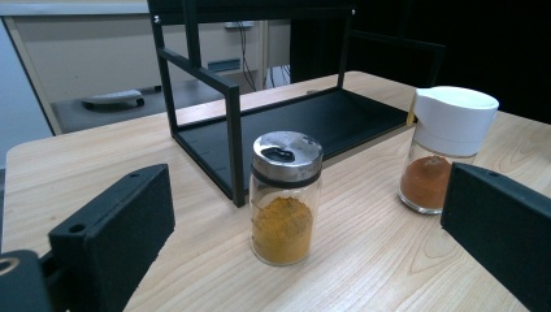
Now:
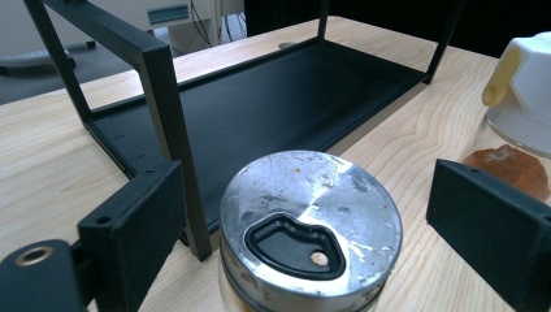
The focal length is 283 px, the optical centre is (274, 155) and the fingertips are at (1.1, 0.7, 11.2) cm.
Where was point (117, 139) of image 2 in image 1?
[192, 143]
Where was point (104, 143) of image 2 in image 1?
[185, 145]
